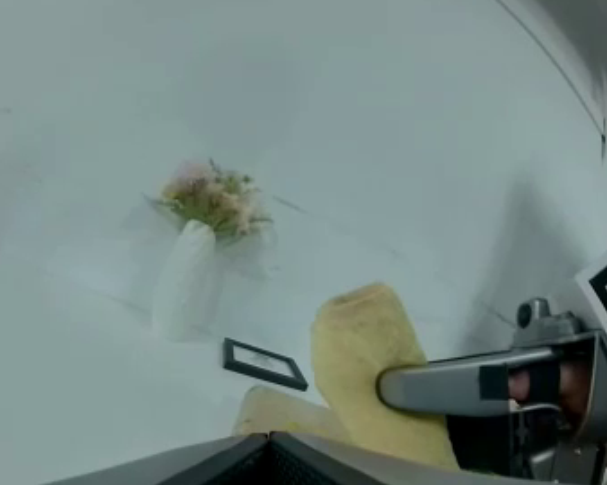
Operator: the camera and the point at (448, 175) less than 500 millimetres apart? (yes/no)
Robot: no
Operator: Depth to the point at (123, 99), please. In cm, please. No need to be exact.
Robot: I'd estimate 48 centimetres.
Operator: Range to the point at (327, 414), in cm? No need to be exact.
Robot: It's about 29 centimetres away.
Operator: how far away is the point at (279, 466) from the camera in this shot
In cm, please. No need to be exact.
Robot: Around 8 centimetres.
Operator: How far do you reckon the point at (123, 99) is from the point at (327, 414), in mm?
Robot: My estimate is 689 millimetres.
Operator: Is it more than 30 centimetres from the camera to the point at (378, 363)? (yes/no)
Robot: no
